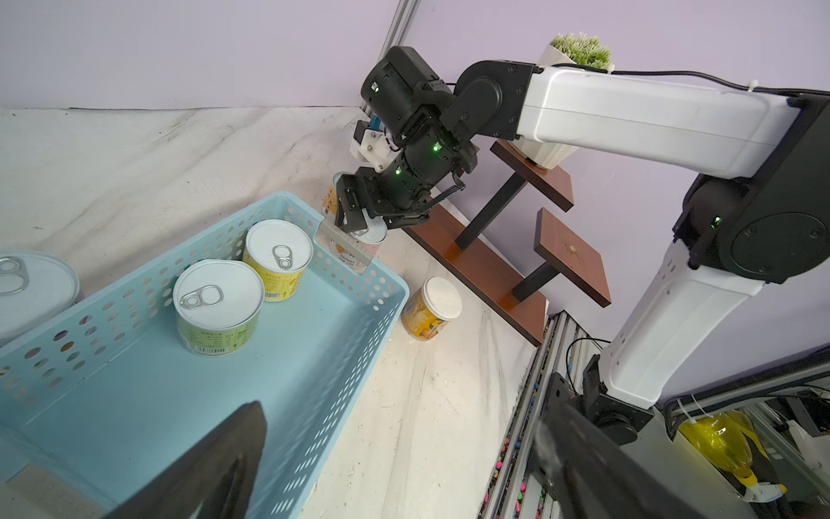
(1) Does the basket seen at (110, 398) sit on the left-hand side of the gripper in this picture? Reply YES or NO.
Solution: YES
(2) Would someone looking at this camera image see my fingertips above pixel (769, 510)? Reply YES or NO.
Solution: YES.
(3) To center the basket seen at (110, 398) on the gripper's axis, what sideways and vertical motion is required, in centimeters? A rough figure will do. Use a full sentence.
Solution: Aligning the claw with the basket seen at (110, 398) in gripper coordinates takes 25 centimeters to the left and 13 centimeters down.
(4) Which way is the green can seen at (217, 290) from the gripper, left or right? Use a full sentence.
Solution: In this image, the green can seen at (217, 290) sits on the gripper's left.
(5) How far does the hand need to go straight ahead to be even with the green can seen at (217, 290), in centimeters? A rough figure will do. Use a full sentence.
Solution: Moving straight along its axis, the tool tip reaches the level of the green can seen at (217, 290) after 18 centimeters.
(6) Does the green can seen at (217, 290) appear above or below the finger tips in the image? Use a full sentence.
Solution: The green can seen at (217, 290) appears above the finger tips in the image.
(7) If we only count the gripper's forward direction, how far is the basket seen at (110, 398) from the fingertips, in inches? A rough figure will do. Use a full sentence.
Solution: Ignoring sideways offset, the basket seen at (110, 398) is ahead of the fingertips along the gripper's pointing direction by 4 inches.
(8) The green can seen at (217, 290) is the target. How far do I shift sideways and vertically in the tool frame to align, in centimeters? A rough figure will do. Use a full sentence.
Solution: To line the gripper up with the green can seen at (217, 290) in its own frame, it should move 18 centimeters to the left and 7 centimeters down.
